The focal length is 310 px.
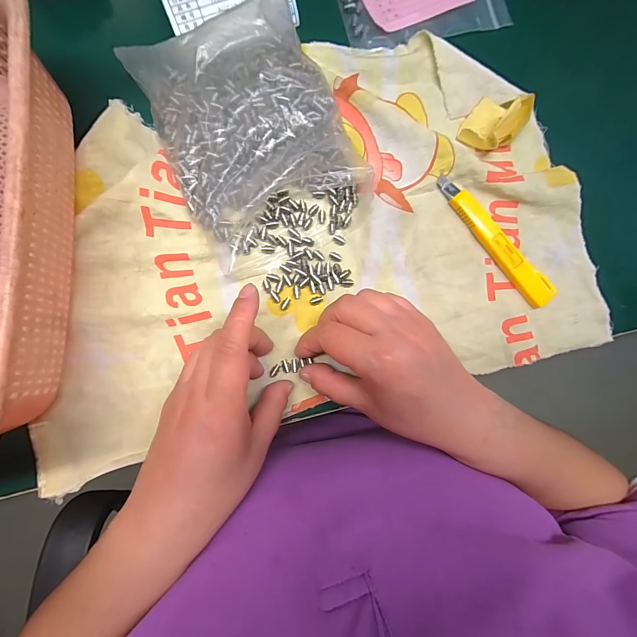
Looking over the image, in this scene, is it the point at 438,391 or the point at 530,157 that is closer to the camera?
the point at 438,391

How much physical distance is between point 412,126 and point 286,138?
104 millimetres

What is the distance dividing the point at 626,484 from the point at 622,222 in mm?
357

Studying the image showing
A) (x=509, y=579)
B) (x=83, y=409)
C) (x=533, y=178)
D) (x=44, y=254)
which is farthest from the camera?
(x=533, y=178)

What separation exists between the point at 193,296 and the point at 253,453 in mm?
124

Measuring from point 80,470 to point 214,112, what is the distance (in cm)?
28.0

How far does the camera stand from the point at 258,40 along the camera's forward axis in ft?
0.84

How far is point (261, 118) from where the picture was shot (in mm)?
236

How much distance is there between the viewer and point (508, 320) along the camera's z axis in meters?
0.26

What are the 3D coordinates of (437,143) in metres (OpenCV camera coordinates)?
(0.099, -0.145, 0.258)

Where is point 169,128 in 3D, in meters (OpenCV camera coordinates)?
(-0.116, -0.148, 0.241)

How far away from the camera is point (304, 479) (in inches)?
8.07

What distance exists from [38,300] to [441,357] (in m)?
0.25

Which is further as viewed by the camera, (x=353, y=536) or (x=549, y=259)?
(x=549, y=259)

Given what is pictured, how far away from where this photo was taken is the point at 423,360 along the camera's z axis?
18.7 centimetres

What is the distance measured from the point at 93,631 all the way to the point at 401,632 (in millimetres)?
171

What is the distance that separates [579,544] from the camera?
170 millimetres

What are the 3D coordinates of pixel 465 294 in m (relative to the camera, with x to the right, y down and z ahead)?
(0.122, -0.019, 0.256)

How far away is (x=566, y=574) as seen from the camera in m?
0.16

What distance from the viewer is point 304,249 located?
0.808ft

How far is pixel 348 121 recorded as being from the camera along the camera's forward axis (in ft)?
0.86

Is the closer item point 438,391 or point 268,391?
point 438,391

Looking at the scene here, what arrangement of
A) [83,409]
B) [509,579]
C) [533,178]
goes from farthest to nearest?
[533,178] > [83,409] > [509,579]
